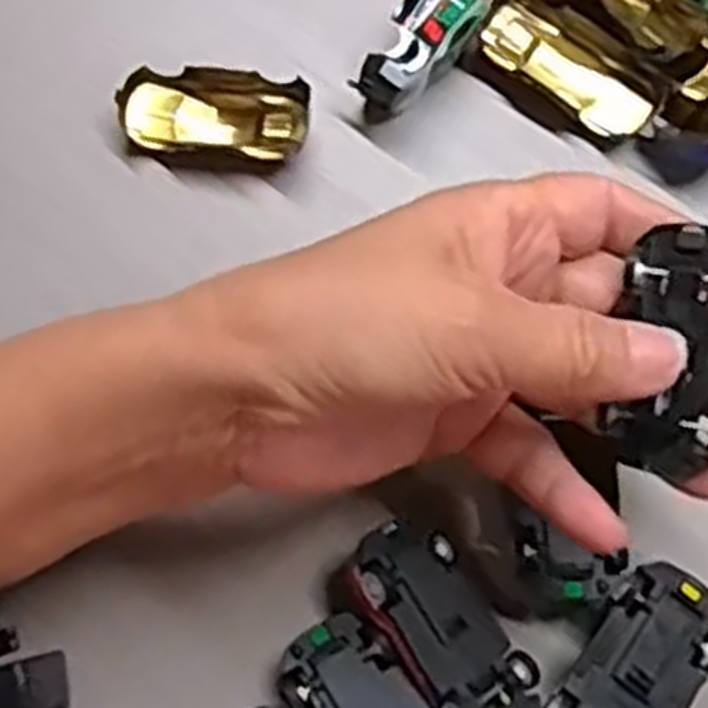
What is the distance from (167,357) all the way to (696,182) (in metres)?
0.202

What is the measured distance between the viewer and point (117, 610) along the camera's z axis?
0.332m

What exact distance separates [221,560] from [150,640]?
0.099ft

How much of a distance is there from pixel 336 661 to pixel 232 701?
0.109 ft

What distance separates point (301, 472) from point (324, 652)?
60mm

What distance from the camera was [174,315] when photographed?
27.7 cm

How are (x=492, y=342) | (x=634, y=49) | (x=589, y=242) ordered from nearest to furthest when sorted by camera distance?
(x=492, y=342)
(x=589, y=242)
(x=634, y=49)

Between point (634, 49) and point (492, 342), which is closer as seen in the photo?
point (492, 342)

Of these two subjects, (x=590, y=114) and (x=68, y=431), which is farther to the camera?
(x=590, y=114)

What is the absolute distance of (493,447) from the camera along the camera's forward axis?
12.42 inches

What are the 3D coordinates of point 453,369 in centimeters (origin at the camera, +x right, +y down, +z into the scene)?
(2.3, 0.3, 27.2)

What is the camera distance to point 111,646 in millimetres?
329

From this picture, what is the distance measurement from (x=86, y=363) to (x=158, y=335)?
1.9cm

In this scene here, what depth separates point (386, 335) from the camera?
26.7 cm

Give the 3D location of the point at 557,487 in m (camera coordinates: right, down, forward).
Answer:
(0.052, 0.034, 0.303)

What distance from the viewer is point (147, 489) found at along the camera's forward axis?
292mm

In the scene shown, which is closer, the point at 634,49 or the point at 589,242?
the point at 589,242

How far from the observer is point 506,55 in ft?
1.288

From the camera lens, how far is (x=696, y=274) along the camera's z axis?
309 mm

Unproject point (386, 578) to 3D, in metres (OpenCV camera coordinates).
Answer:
(0.008, 0.061, 0.322)

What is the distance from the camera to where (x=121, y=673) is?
0.328 meters

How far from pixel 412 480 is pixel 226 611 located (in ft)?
0.223

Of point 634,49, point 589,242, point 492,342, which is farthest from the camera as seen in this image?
point 634,49
